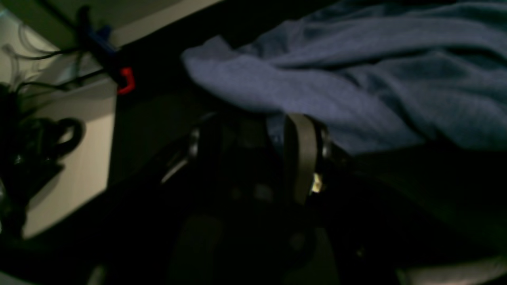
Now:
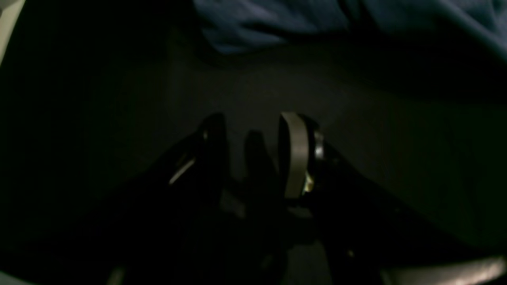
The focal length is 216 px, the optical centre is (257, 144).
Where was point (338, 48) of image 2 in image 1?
[421, 170]
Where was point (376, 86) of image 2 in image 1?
[474, 216]
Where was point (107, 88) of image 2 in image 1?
[204, 215]
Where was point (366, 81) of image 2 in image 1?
[461, 210]
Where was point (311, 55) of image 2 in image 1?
[392, 179]
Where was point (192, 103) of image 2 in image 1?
[281, 234]
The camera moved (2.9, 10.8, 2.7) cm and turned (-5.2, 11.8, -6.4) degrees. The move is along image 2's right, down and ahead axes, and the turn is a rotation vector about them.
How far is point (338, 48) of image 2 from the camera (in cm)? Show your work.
In image 1: (421, 170)
Lens distortion: small
Corrected for the turn = (421, 170) rotated by (5.2, -11.8, 6.4) degrees = (356, 162)
Shift in y = 162 − 48 = 114 px
Pixels from centre = 162 − 144 = 18 px
Depth = (focal length × move down − pixels from centre × move ahead) ÷ shift = (216 × 10.8 − 18 × 2.7) ÷ 114 = (2332.8 − 48.6) ÷ 114 = 2284.2 ÷ 114 = 20.0 cm
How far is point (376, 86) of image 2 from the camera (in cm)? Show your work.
In image 1: (474, 216)
Lens distortion: small
Corrected for the turn = (474, 216) rotated by (5.2, -11.8, 6.4) degrees = (389, 203)
Shift in y = 203 − 86 = 117 px
Pixels from centre = 203 − 144 = 59 px
Depth = (focal length × move down − pixels from centre × move ahead) ÷ shift = (216 × 10.8 − 59 × 2.7) ÷ 117 = (2332.8 − 159.3) ÷ 117 = 2173.5 ÷ 117 = 18.6 cm
